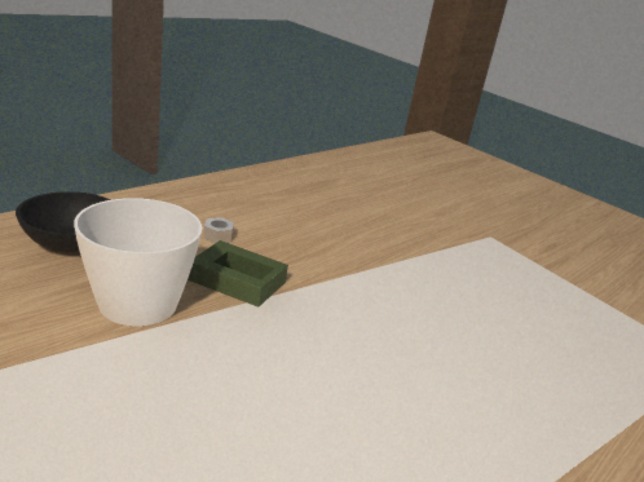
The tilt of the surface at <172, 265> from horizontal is 80 deg.
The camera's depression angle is 27 deg.
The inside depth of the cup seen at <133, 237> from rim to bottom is 6.6cm.
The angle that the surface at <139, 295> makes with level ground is 77 deg.
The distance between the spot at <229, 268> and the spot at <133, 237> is 8.9cm.
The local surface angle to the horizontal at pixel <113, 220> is 80 deg.
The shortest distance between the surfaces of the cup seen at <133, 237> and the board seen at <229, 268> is 2.0cm.
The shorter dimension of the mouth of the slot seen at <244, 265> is 2.4cm.
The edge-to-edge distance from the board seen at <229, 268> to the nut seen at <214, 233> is 2.7cm.
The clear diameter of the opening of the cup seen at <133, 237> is 8.2cm.
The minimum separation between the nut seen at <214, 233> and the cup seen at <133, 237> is 8.8cm.
